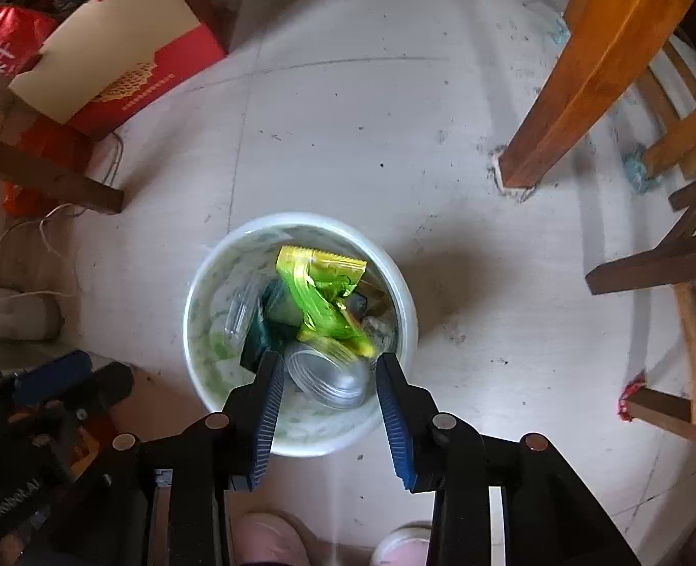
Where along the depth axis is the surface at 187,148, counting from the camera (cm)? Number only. 44.6
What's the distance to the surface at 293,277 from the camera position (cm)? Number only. 21.9
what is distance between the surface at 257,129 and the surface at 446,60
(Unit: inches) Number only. 12.9
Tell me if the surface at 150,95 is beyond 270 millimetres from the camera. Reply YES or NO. YES
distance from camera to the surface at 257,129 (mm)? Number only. 428
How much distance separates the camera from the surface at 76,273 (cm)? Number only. 46.8
